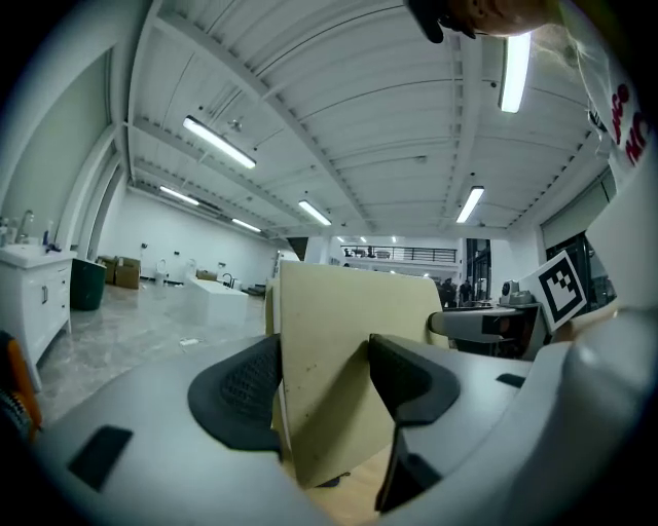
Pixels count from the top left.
(1) What's the distance from my viewpoint to pixel (228, 189)? Roughly is fine. Don't use digits.
Solution: three hundred thirty-six centimetres
(2) What's the distance from my viewpoint to pixel (365, 166)? Roughly is fine. Don't use digits.
Solution: two hundred twenty-four centimetres
(3) What's the distance from my viewpoint to pixel (392, 186)? Roughly is fine. Don't use digits.
Solution: two hundred fifty-eight centimetres
(4) What's the distance from my viewpoint to pixel (245, 261)? Roughly is fine. Don't use digits.
Solution: five hundred seven centimetres
